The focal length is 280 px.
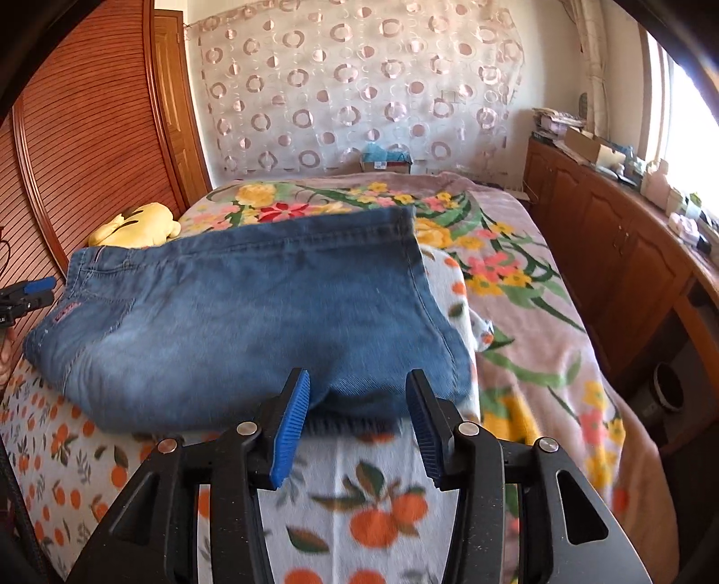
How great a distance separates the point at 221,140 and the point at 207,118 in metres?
0.23

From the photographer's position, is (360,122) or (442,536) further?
(360,122)

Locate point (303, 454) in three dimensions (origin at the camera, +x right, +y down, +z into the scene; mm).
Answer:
(-29, 79, 134)

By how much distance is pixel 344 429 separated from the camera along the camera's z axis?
14.2 centimetres

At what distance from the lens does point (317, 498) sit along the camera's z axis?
0.382 ft

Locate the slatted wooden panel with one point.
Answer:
[90, 135]

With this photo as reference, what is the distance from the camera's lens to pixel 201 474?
6.1cm

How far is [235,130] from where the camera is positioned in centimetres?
161.4

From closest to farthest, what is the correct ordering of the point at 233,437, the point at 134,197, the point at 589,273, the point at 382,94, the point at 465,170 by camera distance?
1. the point at 233,437
2. the point at 134,197
3. the point at 589,273
4. the point at 382,94
5. the point at 465,170

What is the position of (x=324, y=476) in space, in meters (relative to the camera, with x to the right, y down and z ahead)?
(-0.017, 0.087, 0.125)

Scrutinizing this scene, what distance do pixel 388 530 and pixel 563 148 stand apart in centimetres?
175.0

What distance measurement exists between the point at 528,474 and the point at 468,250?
739 mm

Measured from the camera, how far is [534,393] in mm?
395

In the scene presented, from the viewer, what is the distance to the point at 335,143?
165.0 cm

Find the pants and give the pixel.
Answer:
[247, 306]

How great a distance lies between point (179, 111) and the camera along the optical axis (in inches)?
51.47

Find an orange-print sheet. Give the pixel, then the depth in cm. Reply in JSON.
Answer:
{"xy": [373, 508], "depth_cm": 11.1}

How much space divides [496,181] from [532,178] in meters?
0.27

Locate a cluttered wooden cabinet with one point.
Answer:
[607,234]

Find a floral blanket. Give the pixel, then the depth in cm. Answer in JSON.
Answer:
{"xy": [517, 270], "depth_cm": 65.6}

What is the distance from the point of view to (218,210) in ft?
3.15

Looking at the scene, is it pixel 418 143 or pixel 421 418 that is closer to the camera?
pixel 421 418
